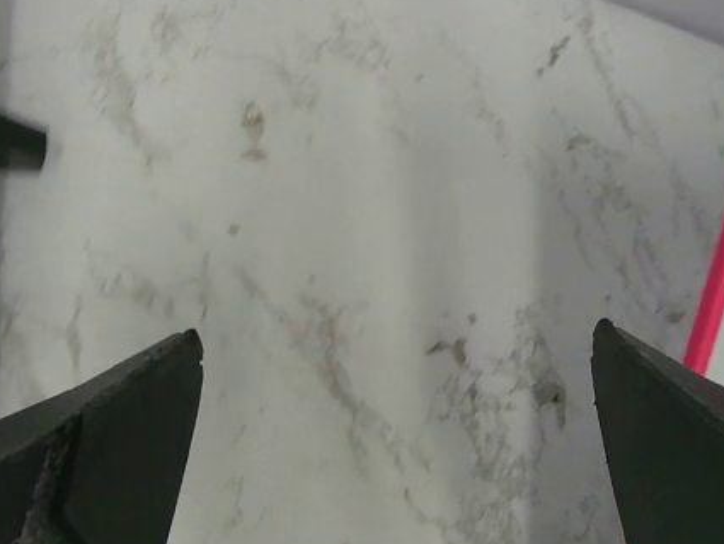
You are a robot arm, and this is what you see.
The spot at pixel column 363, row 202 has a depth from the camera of 314 mm.
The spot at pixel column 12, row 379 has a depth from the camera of 245 mm.
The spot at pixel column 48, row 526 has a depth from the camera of 88 mm.
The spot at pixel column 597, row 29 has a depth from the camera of 409 mm.
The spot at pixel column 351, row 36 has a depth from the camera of 341 mm.
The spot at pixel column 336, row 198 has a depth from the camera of 310 mm.
